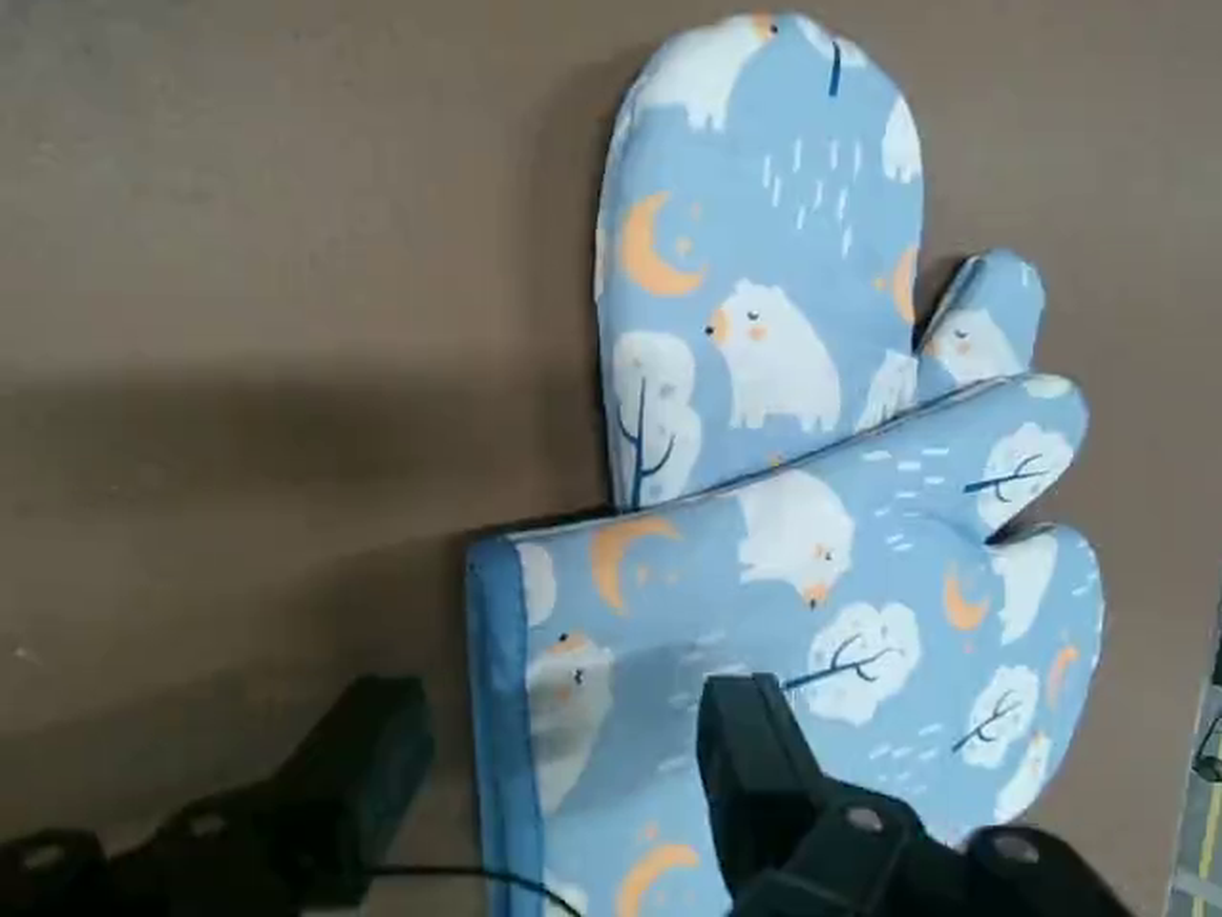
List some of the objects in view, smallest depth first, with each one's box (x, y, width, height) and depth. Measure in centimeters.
blue oven mitt: [594, 15, 449, 493]; 18.9 cm
blue oven mitt: [468, 374, 636, 541]; 23.0 cm

